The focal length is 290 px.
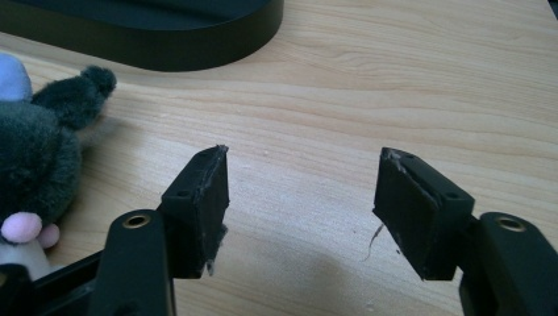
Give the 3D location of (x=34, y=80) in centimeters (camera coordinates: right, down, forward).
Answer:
(-15.0, -4.7, 17.4)

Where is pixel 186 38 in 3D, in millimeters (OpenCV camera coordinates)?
(-54, -69, 166)

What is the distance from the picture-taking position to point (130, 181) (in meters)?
0.14

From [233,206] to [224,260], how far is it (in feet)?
0.08

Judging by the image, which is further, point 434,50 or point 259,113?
point 434,50

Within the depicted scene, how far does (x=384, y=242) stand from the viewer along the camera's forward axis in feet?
0.43

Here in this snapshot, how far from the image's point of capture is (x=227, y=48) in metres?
0.18

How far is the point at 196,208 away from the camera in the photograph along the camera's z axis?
71 mm

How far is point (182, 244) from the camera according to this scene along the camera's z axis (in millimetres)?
73

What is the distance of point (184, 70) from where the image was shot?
0.607ft

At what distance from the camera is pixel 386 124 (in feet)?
0.57

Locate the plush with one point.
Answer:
(41, 163)

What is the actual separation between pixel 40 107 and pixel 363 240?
148 millimetres

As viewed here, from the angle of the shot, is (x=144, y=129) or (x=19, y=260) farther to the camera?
(x=144, y=129)

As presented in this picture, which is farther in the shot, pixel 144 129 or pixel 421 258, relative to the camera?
pixel 144 129

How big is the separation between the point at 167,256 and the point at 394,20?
0.814 feet

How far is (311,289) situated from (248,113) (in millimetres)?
101

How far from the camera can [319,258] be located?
127 mm
